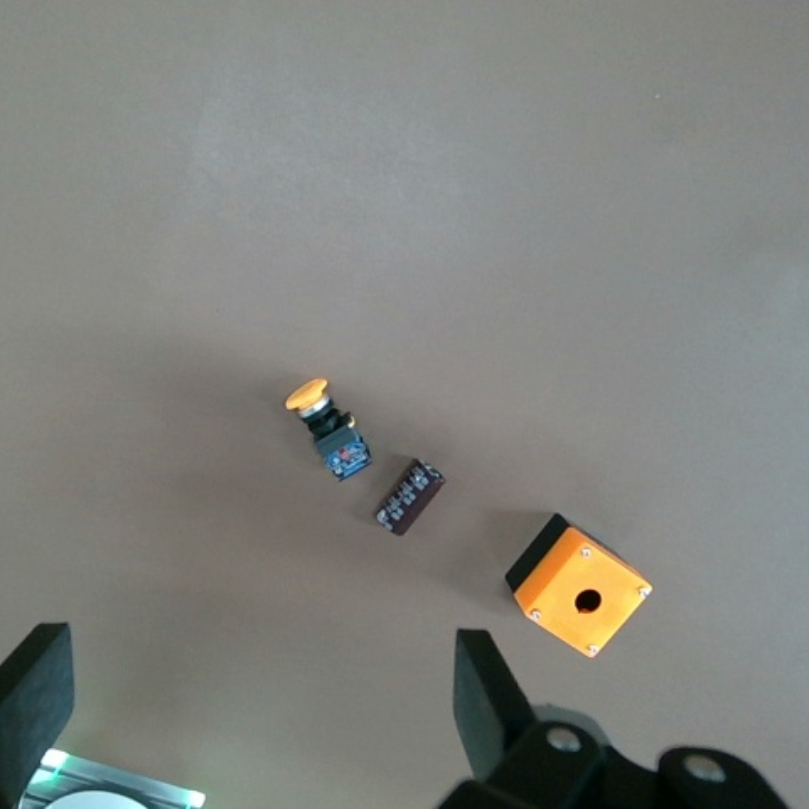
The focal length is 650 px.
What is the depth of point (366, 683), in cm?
60.7
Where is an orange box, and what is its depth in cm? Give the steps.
Position in the image: (572, 585)
Endpoints: (543, 627), (606, 548)
Apparent span = sqrt((606 - 543)^2 + (627 - 548)^2) = 101 px
Physical span: about 8.1 cm
Distance from the camera = focal length * physical span / apparent span = 650 * 8.1 / 101 = 52.1 cm
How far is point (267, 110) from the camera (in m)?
0.499
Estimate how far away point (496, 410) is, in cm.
54.7
